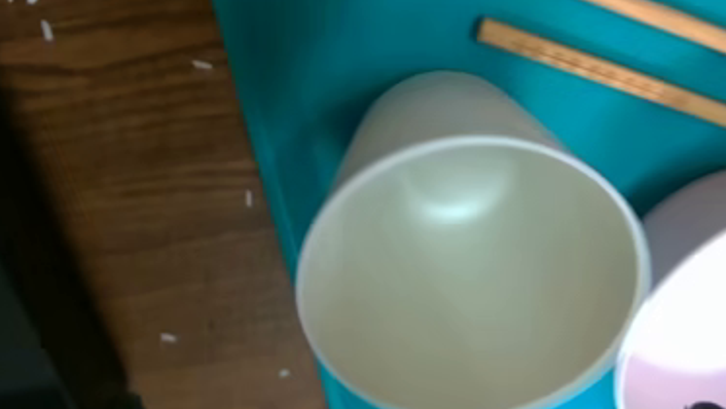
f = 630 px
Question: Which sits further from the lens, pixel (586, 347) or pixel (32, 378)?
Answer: pixel (32, 378)

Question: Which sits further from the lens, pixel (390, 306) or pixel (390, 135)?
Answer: pixel (390, 306)

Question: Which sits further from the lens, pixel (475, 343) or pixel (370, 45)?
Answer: pixel (370, 45)

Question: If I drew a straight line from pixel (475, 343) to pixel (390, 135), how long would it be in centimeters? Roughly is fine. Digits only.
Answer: 6

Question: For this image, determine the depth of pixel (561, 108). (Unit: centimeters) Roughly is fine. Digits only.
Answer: 21

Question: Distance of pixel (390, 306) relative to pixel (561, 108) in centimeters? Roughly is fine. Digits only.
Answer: 9

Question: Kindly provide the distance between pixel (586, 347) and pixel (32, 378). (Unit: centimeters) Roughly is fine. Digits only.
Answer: 22

